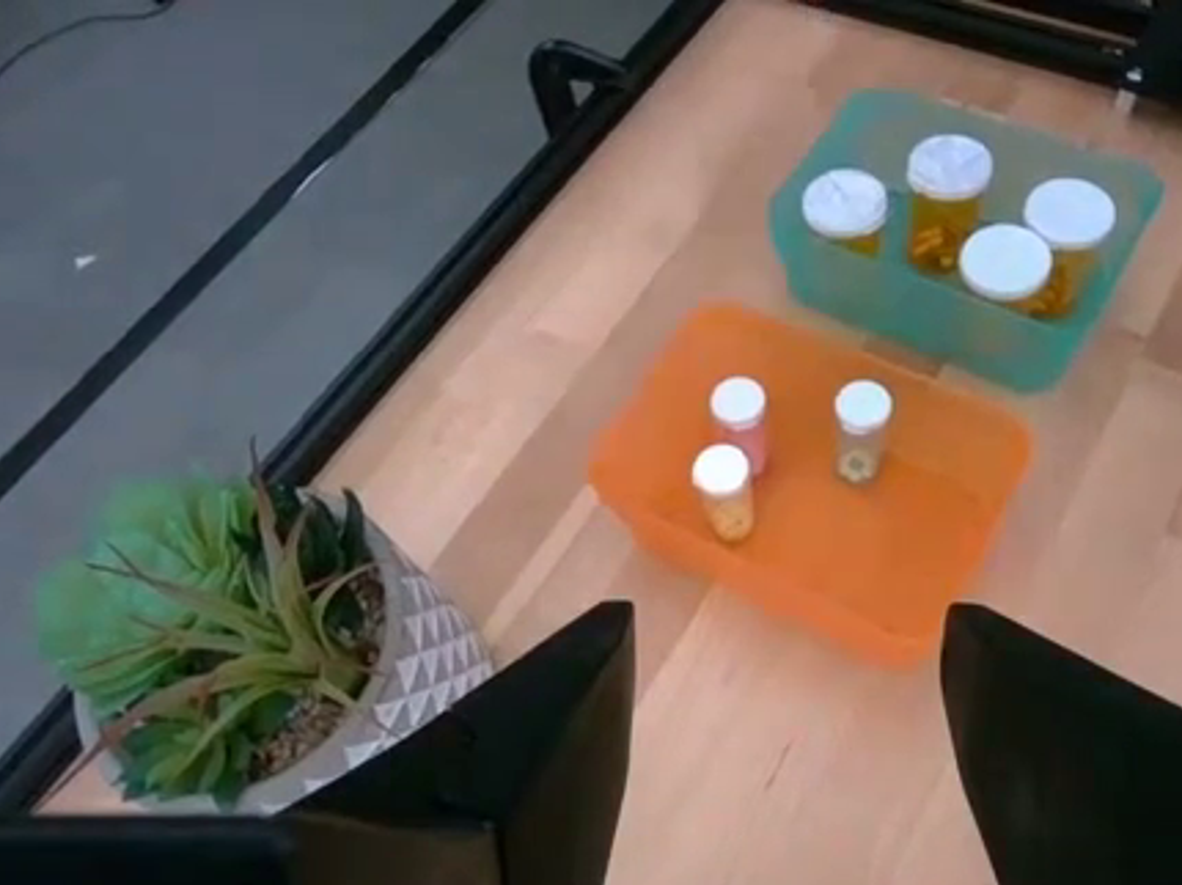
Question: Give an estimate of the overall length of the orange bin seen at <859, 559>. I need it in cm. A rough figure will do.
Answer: Around 20 centimeters.

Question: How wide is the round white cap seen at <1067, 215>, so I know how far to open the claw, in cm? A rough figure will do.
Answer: Around 5 centimeters.

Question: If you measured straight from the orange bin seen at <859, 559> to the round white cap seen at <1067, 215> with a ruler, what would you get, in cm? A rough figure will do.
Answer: Around 21 centimeters.

